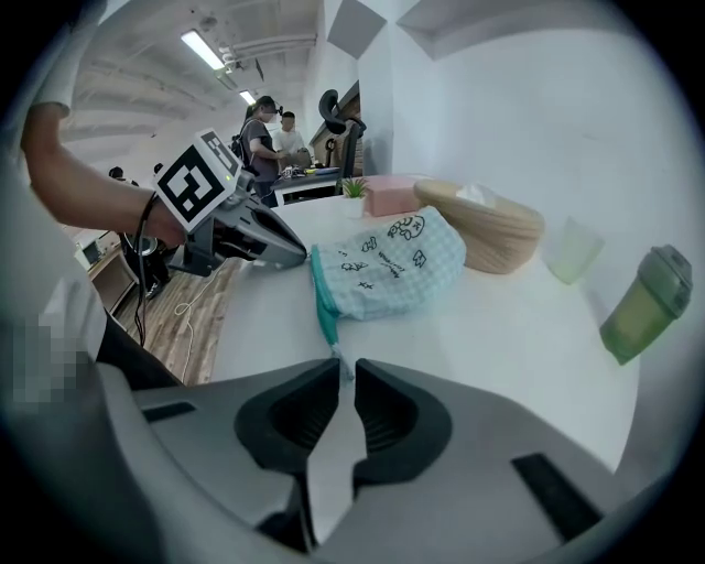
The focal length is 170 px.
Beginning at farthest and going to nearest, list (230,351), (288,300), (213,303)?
(213,303) → (288,300) → (230,351)

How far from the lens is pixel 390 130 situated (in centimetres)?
54.1

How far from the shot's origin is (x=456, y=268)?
0.510 feet

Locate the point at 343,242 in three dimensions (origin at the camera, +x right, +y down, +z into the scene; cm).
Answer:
(-1.4, -5.2, 24.3)

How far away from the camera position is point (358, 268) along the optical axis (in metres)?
0.191

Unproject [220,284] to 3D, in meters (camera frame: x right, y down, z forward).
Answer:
(-1.332, 0.071, 1.424)

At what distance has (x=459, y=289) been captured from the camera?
0.182 meters

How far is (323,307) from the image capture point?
0.154 meters

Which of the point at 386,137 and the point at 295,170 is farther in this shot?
the point at 295,170

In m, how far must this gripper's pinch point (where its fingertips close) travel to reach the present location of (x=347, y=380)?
0.040

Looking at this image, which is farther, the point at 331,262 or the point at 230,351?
the point at 331,262

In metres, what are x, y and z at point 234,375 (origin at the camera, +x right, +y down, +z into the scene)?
(-0.104, 0.086, 0.115)

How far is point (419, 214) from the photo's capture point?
0.178 metres

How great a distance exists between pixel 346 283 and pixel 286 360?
93 mm

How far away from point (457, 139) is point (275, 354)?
79.6 cm

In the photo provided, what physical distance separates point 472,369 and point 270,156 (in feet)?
5.874

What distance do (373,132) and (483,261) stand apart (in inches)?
33.39

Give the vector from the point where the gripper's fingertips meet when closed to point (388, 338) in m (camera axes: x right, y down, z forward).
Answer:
(0.039, 0.002, 0.035)

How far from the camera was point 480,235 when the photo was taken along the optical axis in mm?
177

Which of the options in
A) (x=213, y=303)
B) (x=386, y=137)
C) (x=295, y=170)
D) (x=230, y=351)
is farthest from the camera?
(x=295, y=170)

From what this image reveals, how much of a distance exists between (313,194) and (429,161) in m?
1.024

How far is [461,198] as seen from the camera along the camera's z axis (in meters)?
0.181

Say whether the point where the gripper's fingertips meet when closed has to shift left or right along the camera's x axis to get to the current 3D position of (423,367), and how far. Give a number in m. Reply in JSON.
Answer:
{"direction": "right", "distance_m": 0.064}

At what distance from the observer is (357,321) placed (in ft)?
0.517

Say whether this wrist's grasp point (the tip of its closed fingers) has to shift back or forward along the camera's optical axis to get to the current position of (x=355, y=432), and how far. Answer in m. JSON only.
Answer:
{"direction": "back", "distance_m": 0.019}

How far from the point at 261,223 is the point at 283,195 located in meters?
1.169

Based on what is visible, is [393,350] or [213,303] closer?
[393,350]
